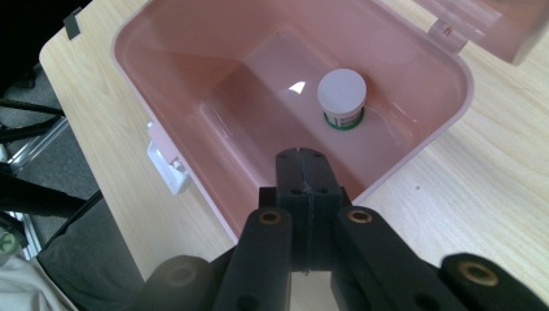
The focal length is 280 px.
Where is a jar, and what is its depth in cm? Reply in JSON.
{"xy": [342, 91], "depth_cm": 23.3}
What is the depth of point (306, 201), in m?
0.082
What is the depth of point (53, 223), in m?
1.160
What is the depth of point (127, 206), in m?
0.335
